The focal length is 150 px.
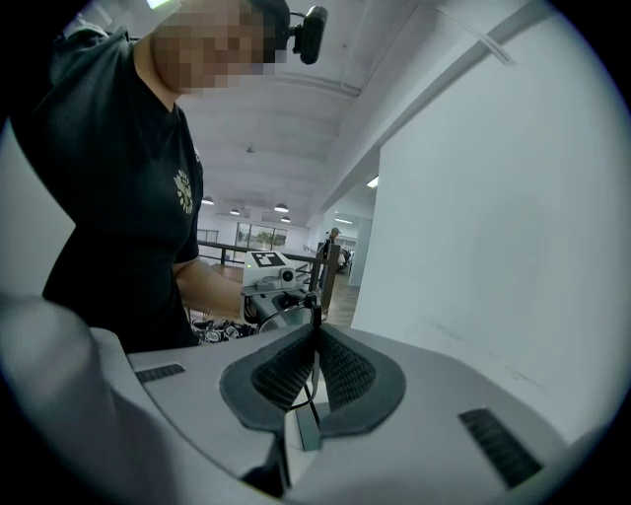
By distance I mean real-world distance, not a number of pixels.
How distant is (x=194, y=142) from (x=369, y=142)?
15.445ft

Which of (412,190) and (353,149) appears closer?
(412,190)

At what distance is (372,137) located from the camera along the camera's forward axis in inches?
41.20

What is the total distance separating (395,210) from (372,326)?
2.315 feet

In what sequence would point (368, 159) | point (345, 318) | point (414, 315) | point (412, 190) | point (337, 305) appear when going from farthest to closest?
point (337, 305), point (345, 318), point (368, 159), point (412, 190), point (414, 315)

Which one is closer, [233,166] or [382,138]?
[382,138]

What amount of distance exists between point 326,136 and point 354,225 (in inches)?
115.09

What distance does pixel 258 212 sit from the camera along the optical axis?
525.4 cm

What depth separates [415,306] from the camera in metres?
0.544

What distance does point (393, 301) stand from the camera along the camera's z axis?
0.688 metres

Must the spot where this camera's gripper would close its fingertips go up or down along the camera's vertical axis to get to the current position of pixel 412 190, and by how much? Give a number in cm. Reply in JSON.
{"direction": "up", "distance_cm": 36.2}

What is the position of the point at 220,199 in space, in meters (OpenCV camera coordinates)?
(-3.758, -1.994, 4.997)

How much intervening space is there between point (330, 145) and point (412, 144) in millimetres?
3049

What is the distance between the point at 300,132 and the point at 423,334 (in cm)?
372.8

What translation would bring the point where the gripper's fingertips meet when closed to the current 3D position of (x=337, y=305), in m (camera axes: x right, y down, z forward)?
(0.449, 1.138, 3.048)

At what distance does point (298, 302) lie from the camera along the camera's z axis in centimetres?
20.7

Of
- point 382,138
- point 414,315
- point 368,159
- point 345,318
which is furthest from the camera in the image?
point 345,318

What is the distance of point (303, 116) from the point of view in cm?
221.5

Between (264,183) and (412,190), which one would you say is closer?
(412,190)

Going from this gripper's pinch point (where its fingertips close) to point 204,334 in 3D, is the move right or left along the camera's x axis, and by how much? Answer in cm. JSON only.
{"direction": "left", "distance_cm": 131.9}

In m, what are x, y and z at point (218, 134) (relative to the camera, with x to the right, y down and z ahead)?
(-2.415, -2.843, 2.669)

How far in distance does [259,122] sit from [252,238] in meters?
3.815

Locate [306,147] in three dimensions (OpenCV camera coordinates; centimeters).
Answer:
(-28.2, -255.8, 323.0)

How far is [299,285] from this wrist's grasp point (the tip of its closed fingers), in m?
0.145

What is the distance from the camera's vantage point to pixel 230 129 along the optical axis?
2543mm

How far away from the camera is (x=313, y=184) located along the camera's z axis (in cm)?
523.4

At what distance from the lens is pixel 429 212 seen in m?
0.542
